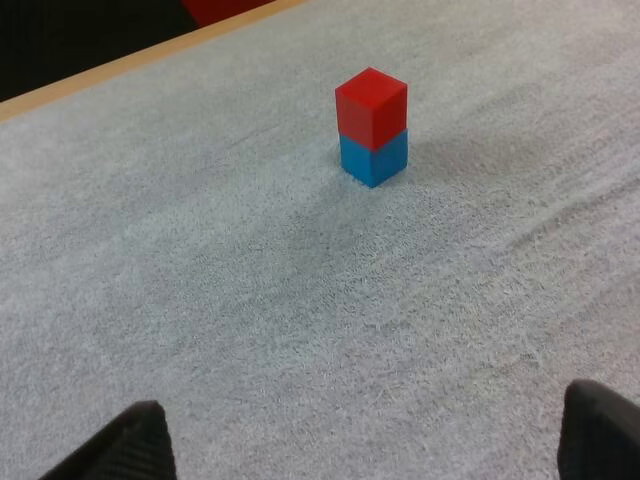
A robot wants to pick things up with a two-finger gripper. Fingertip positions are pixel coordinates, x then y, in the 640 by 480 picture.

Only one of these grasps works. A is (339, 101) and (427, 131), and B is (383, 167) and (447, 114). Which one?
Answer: A

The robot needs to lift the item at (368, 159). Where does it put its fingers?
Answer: [[329, 141], [414, 102]]

